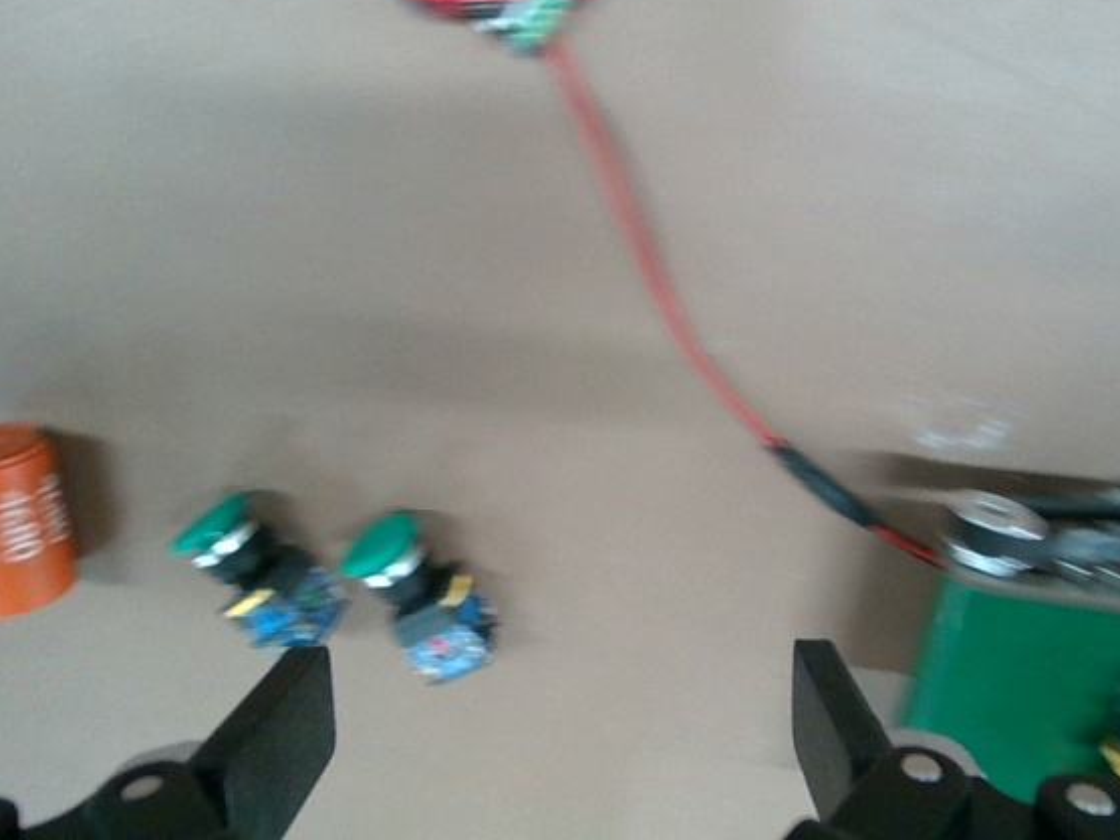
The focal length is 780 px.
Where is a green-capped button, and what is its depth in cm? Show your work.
Pixel: (393, 532)
Opposite edges: (346, 575), (415, 516)
Size in pixels = √((415 - 346)² + (575 - 516)²) = 91 px
Physical size ≈ 3.9 cm
Depth = focal length × physical size / size in pixels = 780 × 3.9 / 91 = 33.4 cm
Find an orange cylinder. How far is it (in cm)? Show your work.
Pixel: (21, 563)
Opposite edges: (21, 424), (21, 613)
Size in pixels = 613 - 424 = 189 px
Physical size ≈ 8.8 cm
Depth = focal length × physical size / size in pixels = 780 × 8.8 / 189 = 36.3 cm
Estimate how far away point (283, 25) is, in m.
0.30
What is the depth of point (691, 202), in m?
0.31
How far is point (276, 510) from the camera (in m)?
0.38
